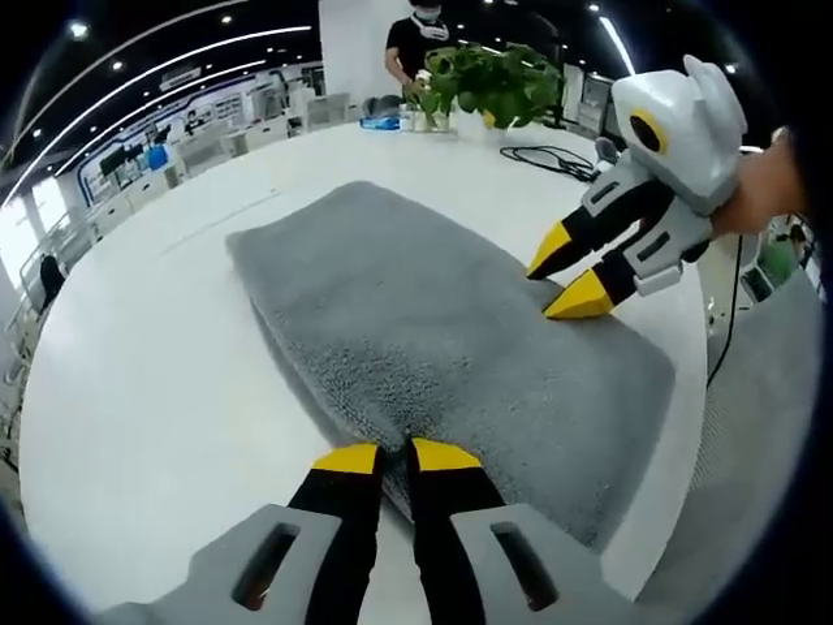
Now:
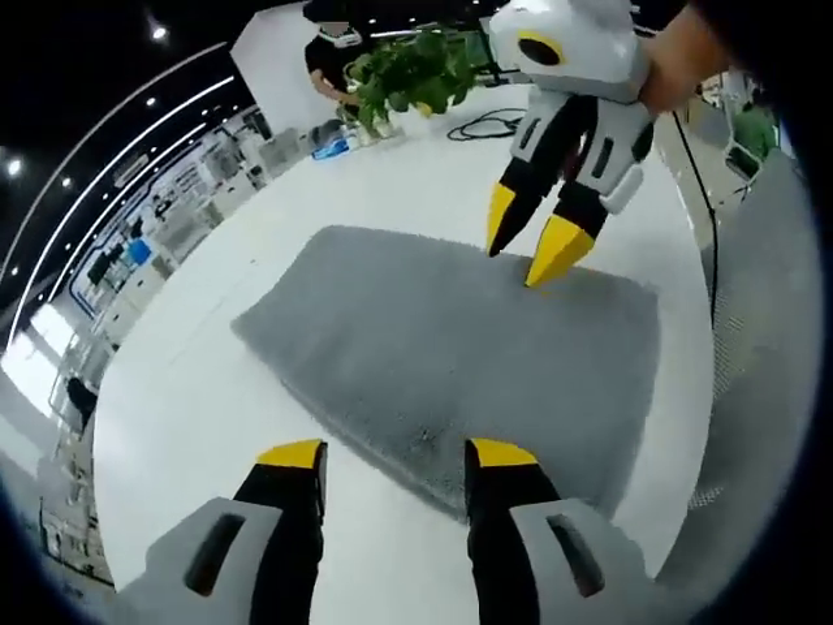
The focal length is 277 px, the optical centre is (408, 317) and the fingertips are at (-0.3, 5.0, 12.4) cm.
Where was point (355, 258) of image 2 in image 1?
[384, 216]
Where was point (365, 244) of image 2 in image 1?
[393, 209]
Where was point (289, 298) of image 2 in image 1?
[298, 234]
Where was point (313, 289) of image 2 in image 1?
[329, 229]
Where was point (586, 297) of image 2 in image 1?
[603, 346]
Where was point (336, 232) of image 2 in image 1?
[367, 188]
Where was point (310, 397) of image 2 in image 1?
[283, 334]
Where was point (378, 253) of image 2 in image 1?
[408, 219]
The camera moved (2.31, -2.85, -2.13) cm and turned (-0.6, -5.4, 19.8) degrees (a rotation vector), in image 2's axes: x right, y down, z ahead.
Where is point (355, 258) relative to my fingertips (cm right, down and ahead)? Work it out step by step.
Same point in image 1: (384, 216)
Lens distortion: small
With the camera's turn undone = (384, 216) rotated by (0.6, 5.4, -19.8) degrees = (377, 223)
Shift in y = 223 - 258 = -35 px
Pixels from centre = 223 - 317 = -94 px
Depth = (focal length * move down - pixels from centre * move ahead) / shift = (277 * (-2.85) - (-94) * (-2.13)) / (-35) = (-789.45 - 200.22) / (-35) = -989.67 / (-35) = 28.3 cm
Right of the camera ~ -5.5 cm
Down from the camera ~ -6.2 cm
Offset = (right, down, depth) - fingertips = (-5.5, -6.2, 28.3) - (-0.3, 5.0, 12.4) = (-5.2, -11.2, 15.9) cm
Between the fingers? no
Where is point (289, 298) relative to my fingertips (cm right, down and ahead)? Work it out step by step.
Same point in image 1: (298, 234)
Lens distortion: too large to triangulate
Depth by eye ~ 27.1 cm
Right of the camera ~ -12.5 cm
Down from the camera ~ -1.9 cm
Offset = (right, down, depth) - fingertips = (-12.5, -1.9, 27.1) - (-0.3, 5.0, 12.4) = (-12.2, -6.9, 14.7) cm
Between the fingers? no
